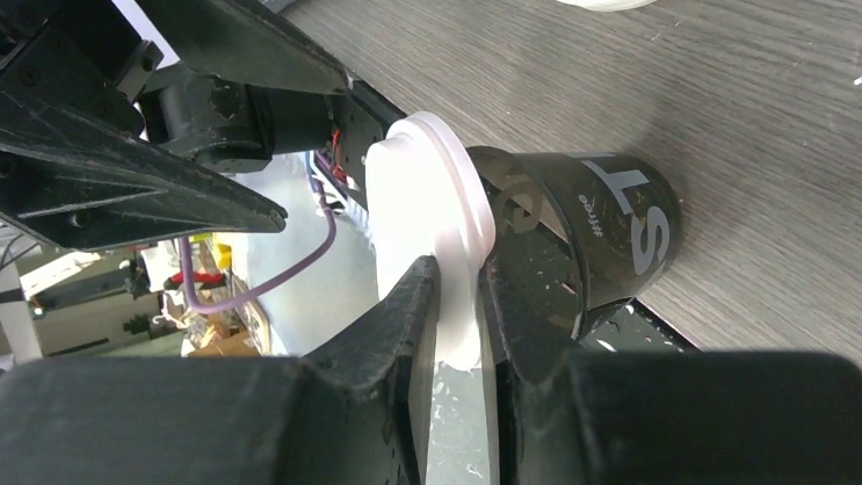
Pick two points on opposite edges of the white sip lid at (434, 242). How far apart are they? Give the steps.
Real size: about 7.9 cm
Edges: (418, 113), (450, 365)
Apparent size = sqrt((450 - 418)^2 + (365 - 113)^2) = 254 px
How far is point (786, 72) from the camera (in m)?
0.18
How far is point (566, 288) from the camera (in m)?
0.16
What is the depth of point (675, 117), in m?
0.22
